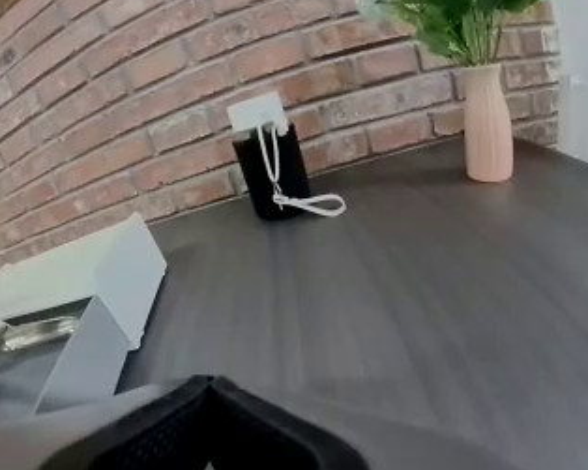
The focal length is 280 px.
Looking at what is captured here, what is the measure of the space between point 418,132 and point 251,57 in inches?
11.97

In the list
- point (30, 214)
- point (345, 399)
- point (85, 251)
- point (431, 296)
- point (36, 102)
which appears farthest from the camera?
point (30, 214)

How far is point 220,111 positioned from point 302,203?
0.230 m

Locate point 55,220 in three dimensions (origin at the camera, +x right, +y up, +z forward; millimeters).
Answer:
(-516, 36, 475)

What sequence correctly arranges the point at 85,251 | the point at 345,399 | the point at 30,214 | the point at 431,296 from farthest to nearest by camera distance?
the point at 30,214 → the point at 85,251 → the point at 431,296 → the point at 345,399

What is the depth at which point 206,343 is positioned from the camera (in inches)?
8.11

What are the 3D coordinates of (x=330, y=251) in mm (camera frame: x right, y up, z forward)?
(36, -16, 284)

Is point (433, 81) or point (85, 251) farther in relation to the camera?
point (433, 81)

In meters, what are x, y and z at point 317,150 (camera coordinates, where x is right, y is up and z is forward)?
(0.043, 0.142, 0.481)

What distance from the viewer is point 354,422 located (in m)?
0.138

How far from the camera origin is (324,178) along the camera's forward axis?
1.522 ft

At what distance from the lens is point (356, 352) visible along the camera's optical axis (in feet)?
0.582

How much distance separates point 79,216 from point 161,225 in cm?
20.6

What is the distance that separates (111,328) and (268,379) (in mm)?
128

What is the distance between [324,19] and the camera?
392mm

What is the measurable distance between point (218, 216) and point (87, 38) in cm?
39.6

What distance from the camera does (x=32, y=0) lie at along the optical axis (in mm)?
279

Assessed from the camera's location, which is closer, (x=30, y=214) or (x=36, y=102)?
(x=36, y=102)

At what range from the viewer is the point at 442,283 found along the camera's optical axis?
8.37 inches

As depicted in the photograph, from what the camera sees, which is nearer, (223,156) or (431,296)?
(431,296)

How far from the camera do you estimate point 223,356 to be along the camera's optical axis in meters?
0.192

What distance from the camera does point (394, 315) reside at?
198 millimetres

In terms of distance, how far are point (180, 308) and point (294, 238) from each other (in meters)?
0.146
